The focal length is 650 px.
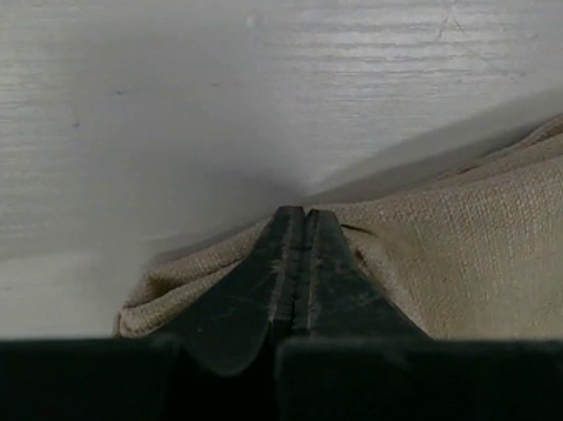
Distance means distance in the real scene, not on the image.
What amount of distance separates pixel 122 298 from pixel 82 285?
10 millimetres

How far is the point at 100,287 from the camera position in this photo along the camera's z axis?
0.161 meters

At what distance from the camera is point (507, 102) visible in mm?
147

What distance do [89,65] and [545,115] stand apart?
10.4 centimetres

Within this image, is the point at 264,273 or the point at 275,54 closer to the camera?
the point at 264,273

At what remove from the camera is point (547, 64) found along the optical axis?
0.469ft

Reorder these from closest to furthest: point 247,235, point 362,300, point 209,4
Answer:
1. point 362,300
2. point 209,4
3. point 247,235

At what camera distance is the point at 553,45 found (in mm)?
141

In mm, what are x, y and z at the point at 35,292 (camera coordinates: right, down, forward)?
(-57, 19, 159)

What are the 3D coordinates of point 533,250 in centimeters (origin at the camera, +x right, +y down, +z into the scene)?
(6.3, 1.0, 15.9)

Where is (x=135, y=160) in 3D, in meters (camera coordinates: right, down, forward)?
(-0.031, -0.011, 0.143)

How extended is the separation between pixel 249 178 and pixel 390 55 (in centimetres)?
4.2

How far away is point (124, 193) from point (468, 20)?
3.32 inches

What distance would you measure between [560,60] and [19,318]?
0.141m

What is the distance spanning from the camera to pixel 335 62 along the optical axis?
0.136 meters

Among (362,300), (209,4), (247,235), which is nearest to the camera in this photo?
(362,300)

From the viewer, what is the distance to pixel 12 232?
14.9 cm

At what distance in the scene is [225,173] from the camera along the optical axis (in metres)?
0.148

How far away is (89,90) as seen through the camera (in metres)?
0.132

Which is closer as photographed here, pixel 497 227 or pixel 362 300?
pixel 362 300

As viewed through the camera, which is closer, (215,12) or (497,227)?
(215,12)

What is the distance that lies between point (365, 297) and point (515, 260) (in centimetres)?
8.2

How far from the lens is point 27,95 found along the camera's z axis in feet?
0.430
